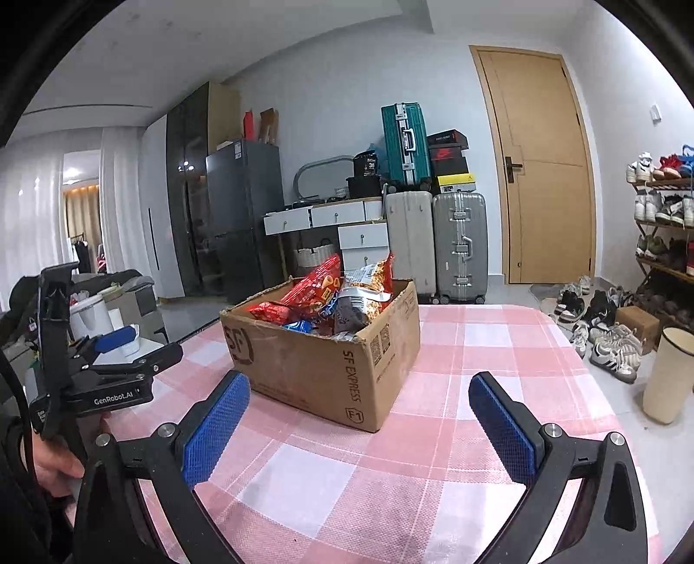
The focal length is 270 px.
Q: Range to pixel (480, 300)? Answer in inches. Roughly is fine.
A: 65 in
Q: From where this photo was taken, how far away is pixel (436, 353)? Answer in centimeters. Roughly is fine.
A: 35 cm
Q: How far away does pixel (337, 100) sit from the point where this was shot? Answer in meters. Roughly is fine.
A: 1.89 m
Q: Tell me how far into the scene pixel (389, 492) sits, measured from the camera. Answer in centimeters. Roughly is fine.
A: 16 cm
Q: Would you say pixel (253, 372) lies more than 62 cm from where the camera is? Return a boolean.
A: False
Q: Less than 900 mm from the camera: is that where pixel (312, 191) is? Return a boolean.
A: False
